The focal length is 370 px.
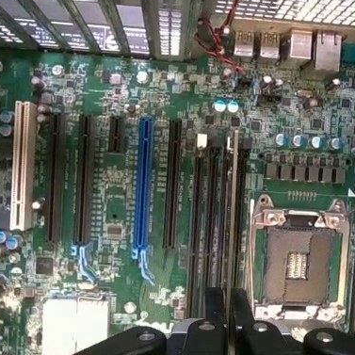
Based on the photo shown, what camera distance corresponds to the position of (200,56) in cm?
26.7

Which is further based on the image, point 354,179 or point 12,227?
point 354,179

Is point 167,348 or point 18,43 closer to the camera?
point 167,348

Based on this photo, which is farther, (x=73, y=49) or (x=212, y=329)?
(x=73, y=49)

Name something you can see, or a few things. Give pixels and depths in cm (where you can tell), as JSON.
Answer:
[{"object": "empty processor socket", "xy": [300, 261], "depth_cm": 26.8}, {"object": "ram", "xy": [233, 211]}]

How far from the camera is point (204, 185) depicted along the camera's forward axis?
26.6cm

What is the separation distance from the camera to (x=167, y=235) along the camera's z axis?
0.258 meters

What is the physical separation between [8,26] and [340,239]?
0.264 metres

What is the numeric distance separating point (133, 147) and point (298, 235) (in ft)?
0.447

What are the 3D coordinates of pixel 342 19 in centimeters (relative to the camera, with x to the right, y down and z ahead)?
(10.0, -9.6, 22.1)

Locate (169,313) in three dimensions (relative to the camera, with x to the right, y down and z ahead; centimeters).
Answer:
(-0.5, 9.9, 26.8)

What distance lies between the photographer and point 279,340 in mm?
98

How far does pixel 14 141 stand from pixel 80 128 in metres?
0.043

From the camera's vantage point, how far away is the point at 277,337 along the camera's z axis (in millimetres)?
100

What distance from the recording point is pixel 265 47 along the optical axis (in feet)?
0.825

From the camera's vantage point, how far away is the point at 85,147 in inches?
10.06

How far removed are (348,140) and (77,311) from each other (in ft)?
0.762

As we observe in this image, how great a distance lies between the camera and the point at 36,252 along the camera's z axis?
0.266 m
